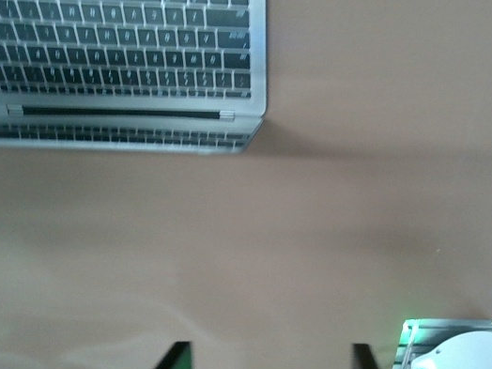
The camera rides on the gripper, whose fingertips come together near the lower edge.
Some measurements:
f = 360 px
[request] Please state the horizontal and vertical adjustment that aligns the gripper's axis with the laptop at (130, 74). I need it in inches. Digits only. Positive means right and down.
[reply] (-6.1, -7.4)
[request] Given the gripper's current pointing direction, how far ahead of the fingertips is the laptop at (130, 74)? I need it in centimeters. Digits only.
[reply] 22.2
